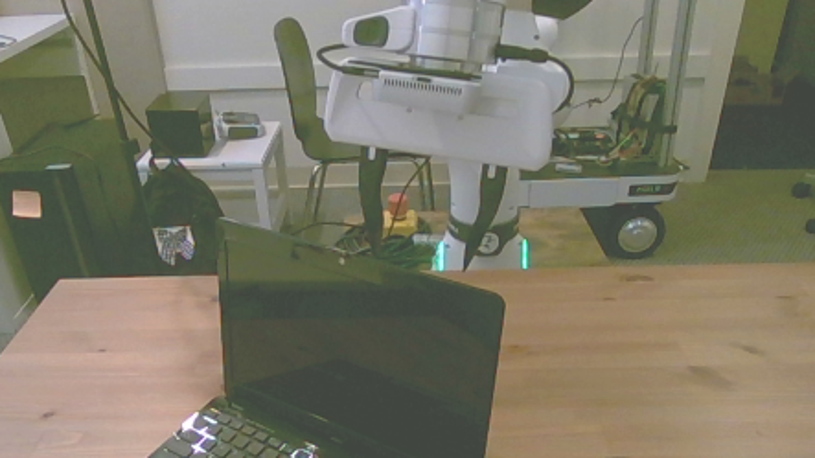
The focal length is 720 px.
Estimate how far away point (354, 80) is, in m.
0.61
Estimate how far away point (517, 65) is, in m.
0.58
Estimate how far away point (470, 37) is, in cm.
55.4
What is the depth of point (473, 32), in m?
0.55
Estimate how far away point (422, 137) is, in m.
0.61
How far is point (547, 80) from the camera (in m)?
0.57
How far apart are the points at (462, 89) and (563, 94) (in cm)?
8.1
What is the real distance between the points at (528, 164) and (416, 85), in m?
0.12
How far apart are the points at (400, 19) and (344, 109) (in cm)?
9.0
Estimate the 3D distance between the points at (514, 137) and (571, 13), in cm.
14.9
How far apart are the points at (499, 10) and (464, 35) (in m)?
0.04
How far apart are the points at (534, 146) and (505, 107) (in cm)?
3.9
